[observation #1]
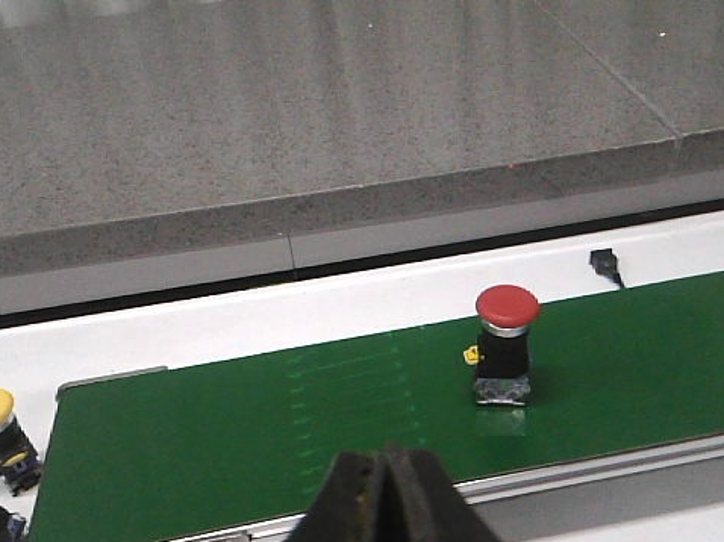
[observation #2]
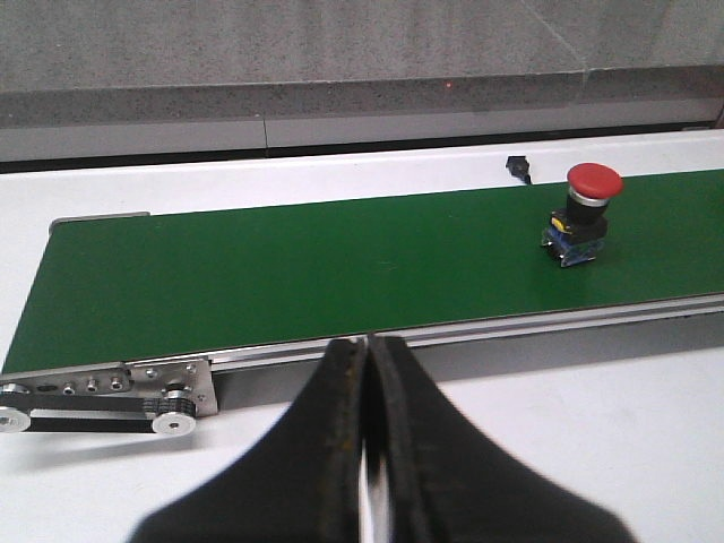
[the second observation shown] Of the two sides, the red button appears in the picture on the right.
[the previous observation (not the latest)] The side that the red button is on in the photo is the right.
